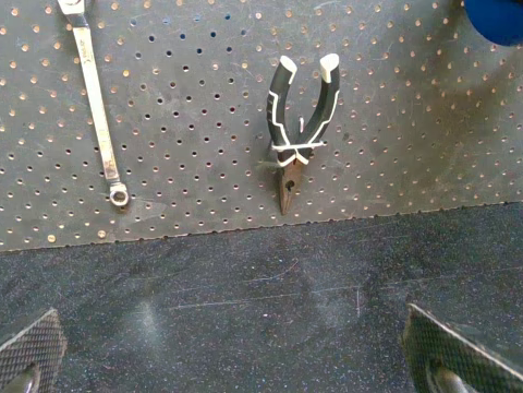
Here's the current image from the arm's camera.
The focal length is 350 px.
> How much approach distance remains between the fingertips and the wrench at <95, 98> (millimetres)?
232 millimetres
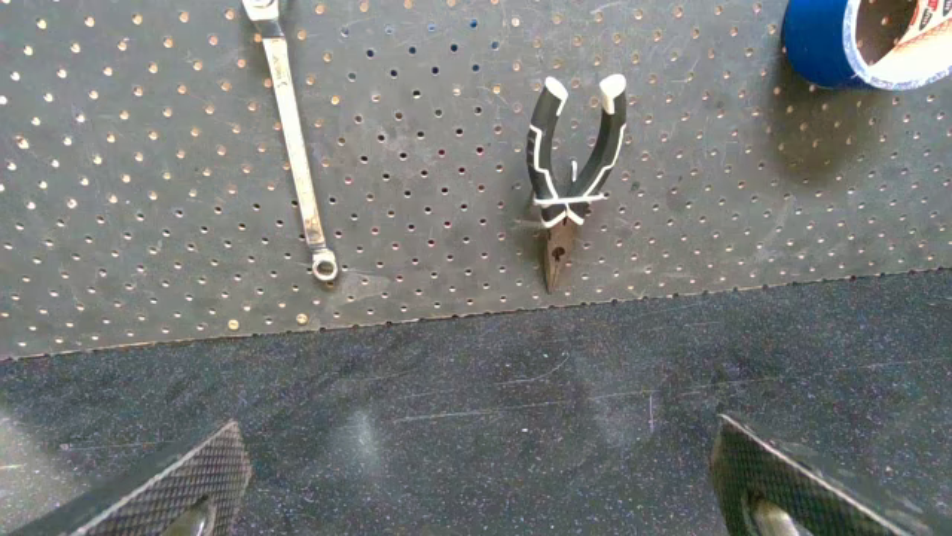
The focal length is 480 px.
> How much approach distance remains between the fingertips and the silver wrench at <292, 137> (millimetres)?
233 millimetres
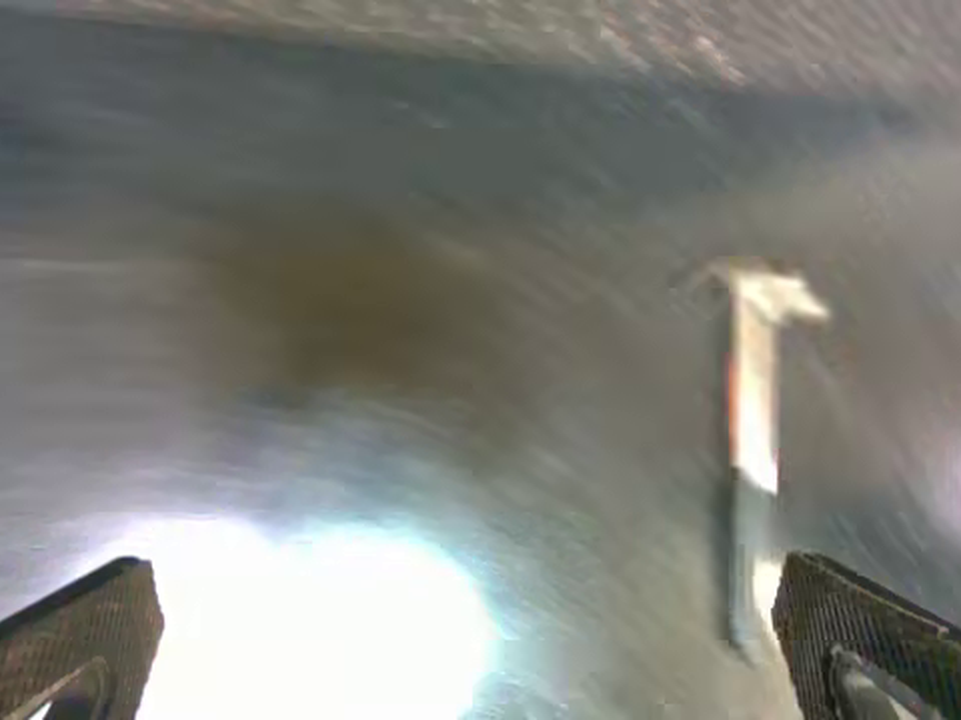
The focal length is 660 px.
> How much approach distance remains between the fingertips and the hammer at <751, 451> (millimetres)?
190 millimetres
